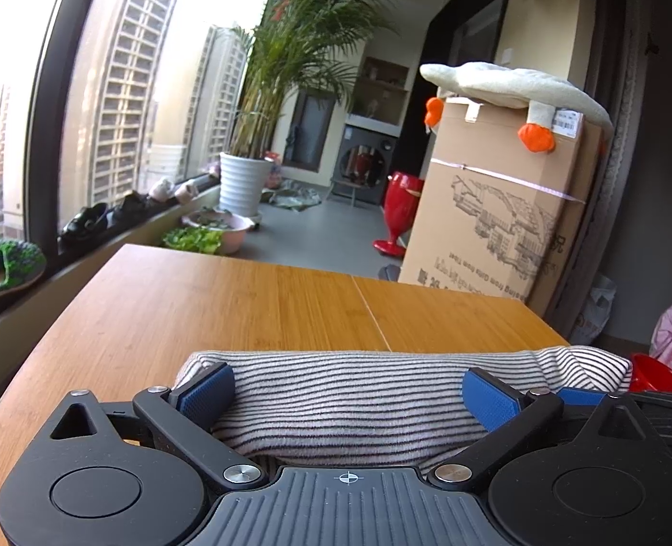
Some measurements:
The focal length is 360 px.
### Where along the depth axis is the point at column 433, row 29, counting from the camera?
3.292 meters, roughly.

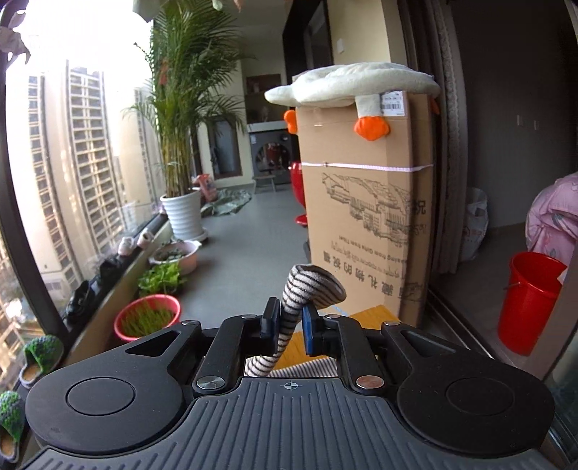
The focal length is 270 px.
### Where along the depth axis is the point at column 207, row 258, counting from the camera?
1.881 meters, roughly.

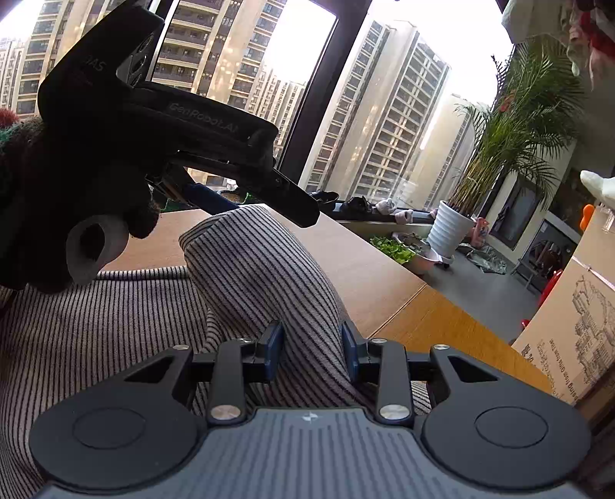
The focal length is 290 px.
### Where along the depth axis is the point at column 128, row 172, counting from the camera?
0.106 meters, roughly.

